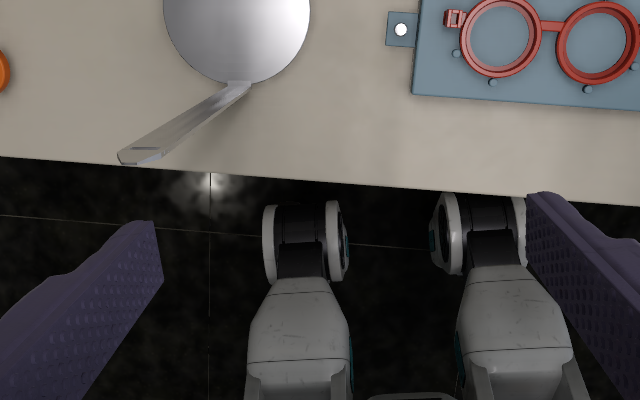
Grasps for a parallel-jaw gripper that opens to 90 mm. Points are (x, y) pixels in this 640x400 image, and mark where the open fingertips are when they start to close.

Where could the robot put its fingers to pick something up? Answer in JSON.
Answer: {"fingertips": [[152, 114], [156, 172]]}

